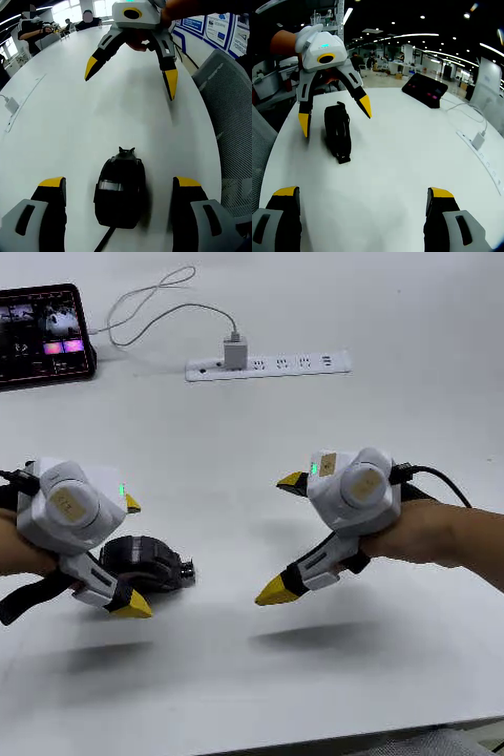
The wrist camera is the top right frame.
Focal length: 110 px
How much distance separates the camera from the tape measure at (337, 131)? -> ~19.2cm
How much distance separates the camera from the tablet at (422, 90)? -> ~49.4cm
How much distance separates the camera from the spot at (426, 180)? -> ~17.9cm
